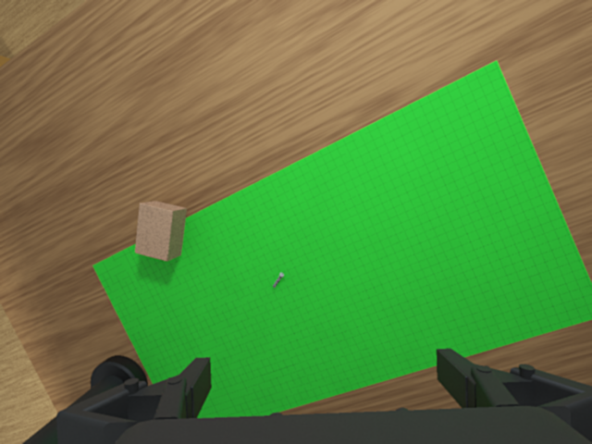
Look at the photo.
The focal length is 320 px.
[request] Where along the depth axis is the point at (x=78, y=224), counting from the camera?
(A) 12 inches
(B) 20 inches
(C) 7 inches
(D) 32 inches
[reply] B
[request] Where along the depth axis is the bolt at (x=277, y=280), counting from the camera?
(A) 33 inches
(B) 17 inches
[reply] B
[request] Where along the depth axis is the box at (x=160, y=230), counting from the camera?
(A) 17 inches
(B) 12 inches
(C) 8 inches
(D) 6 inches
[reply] A
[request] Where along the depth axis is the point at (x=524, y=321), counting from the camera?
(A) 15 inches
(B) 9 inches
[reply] A
